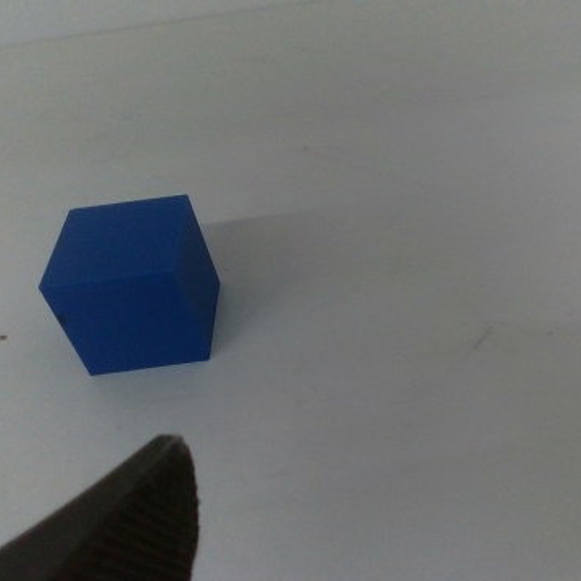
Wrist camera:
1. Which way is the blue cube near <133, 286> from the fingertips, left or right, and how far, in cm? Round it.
Around 10 centimeters to the left.
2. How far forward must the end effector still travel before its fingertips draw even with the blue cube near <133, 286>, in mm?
The blue cube near <133, 286>: 159 millimeters.
